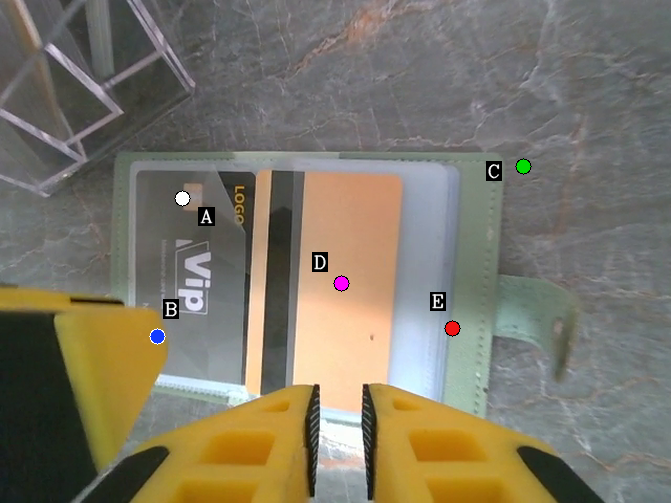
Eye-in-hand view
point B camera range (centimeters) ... 11.5
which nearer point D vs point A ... point D
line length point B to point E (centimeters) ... 9.5
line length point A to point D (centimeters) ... 8.0
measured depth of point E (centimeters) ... 14.4
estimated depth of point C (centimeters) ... 14.0
